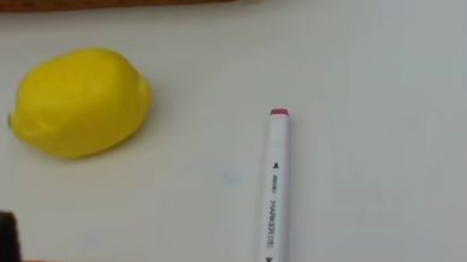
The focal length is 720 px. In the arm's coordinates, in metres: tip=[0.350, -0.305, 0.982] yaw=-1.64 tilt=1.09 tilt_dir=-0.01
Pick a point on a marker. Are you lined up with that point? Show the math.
Marker: at (272, 221)
Going straight down, the gripper lands: below the image
Offset right in the image ≈ -0.020 m
Offset up in the image ≈ 0.141 m
Image right, in the arm's axes = (cos(yaw), sin(yaw)) = (cos(-1.64), sin(-1.64)) = (-0.069, -0.998)
Image up, in the arm's axes = (-sin(yaw), cos(yaw)) = (0.998, -0.069)
Move = offset right × image right + offset up × image up = -0.020 × (-0.069, -0.998) + 0.141 × (0.998, -0.069) = (0.142, 0.010) m
New position = tip + move = (0.350, -0.305) + (0.142, 0.010) = (0.492, -0.295) m
Distance to move = √(0.142² + 0.010²) = 0.142 m
Lined up (within 0.02 m)? 0.142 ≥ 0.02, so no
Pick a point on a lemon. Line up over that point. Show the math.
Lemon: at (82, 102)
Going straight down, the gripper lands: below the image
Offset right in the image ≈ -0.129 m
Offset up in the image ≈ 0.208 m
Image right, in the arm's axes = (cos(yaw), sin(yaw)) = (cos(-1.64), sin(-1.64)) = (-0.069, -0.998)
Image up, in the arm's axes = (-sin(yaw), cos(yaw)) = (0.998, -0.069)
Move = offset right × image right + offset up × image up = -0.129 × (-0.069, -0.998) + 0.208 × (0.998, -0.069) = (0.216, 0.114) m
New position = tip + move = (0.350, -0.305) + (0.216, 0.114) = (0.566, -0.191) m
Distance to move = √(0.216² + 0.114²) = 0.244 m
Lined up before the move (within 0.02 m)? 0.244 ≥ 0.02, so no
